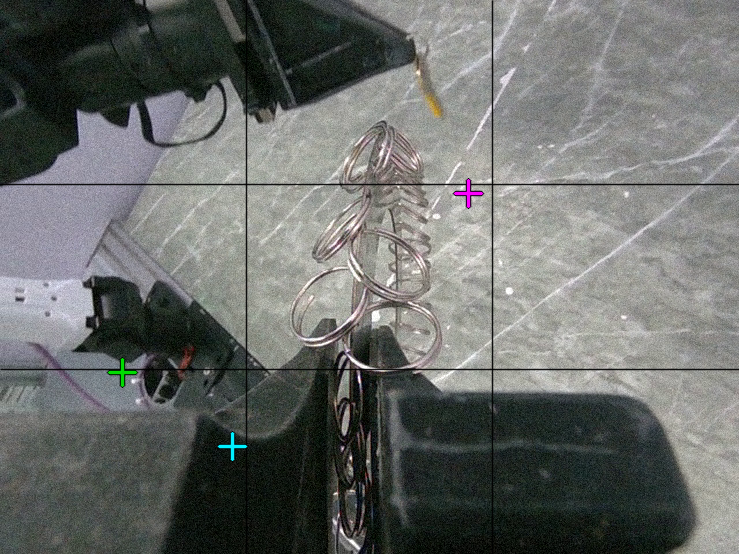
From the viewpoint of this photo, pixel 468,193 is 18.5 inches away.
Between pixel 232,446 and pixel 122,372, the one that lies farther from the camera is pixel 122,372.
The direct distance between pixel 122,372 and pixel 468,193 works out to 22.6 inches.
